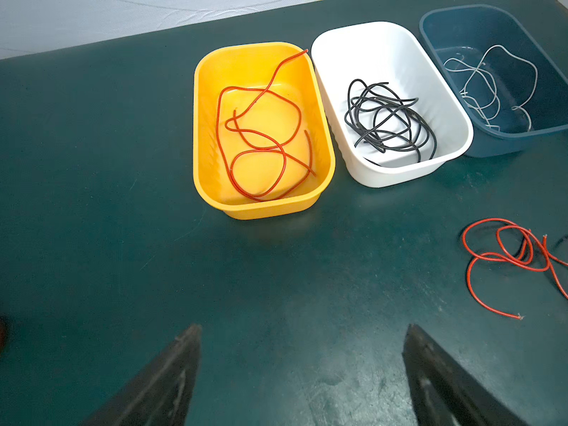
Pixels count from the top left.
Q1. Let me know the depth of the point at (174, 247).
A. 560 mm
B. 317 mm
C. 989 mm
A1. B

Q2. Is it the case that the point at (414, 256) is closer to the camera than the point at (465, 46)?
A. No
B. Yes
A2. B

Q3. How much further from the lens than the point at (410, 303) is the point at (275, 85)?
A. 234 mm
B. 459 mm
C. 120 mm
A3. C

Q4. Work out how far the point at (497, 42) is from the camera's viewpoint.
A. 102 mm
B. 195 mm
C. 373 mm
A4. C

Q5. I need the actual distance from the point at (266, 173) to the point at (174, 247), not the on-screen one.
A. 151 mm
B. 331 mm
C. 729 mm
D. 1603 mm
A5. A

Q6. Camera distance of the point at (266, 173)?
A. 604 mm
B. 345 mm
C. 1059 mm
A6. B

